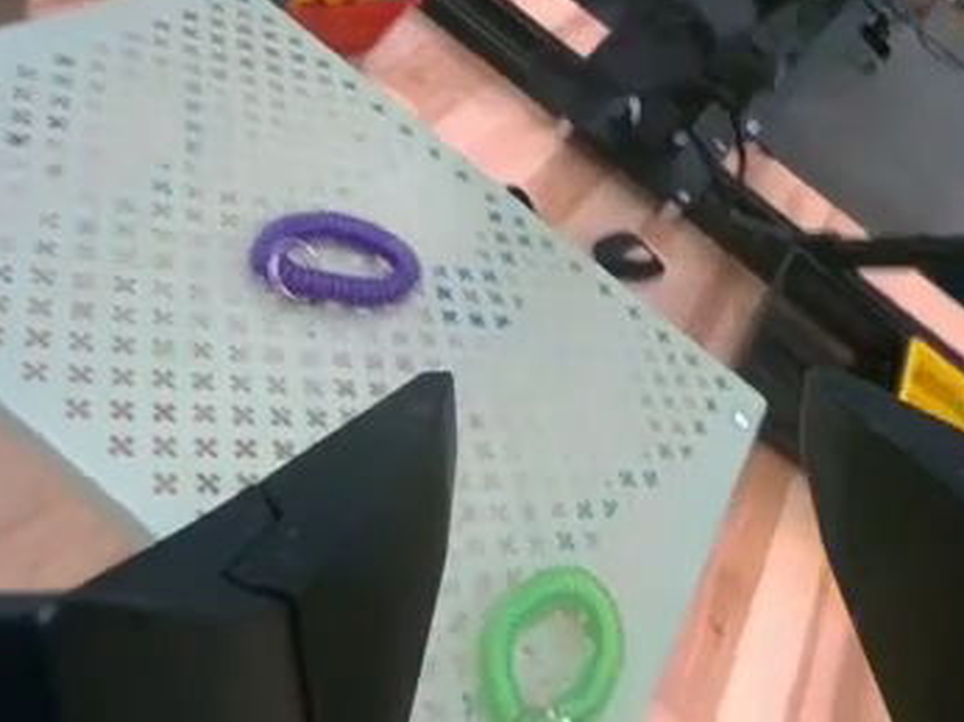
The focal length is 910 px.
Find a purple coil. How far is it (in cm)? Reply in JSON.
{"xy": [302, 282], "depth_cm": 30.6}
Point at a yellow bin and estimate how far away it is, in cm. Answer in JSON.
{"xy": [937, 386], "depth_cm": 66.9}
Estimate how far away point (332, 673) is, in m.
0.06
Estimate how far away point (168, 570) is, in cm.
6.1
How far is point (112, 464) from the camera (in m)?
0.24
